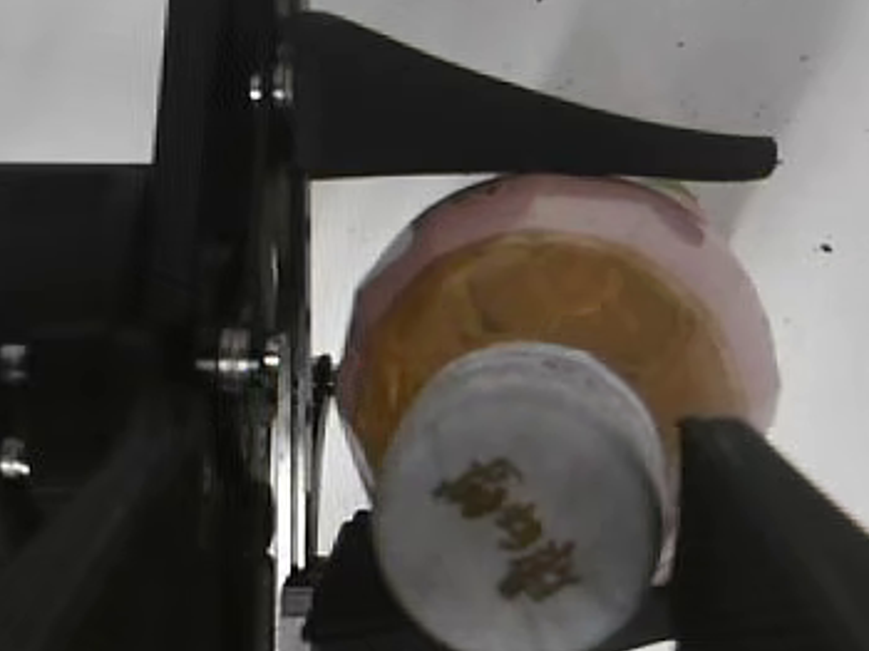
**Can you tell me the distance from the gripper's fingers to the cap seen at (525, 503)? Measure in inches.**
0.4

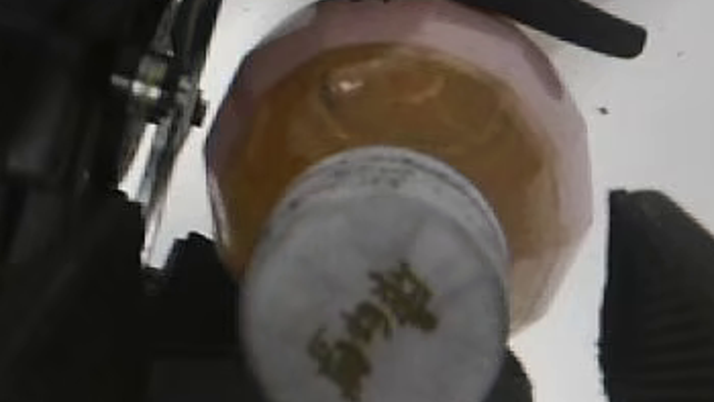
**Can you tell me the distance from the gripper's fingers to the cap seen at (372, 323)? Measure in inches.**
0.7

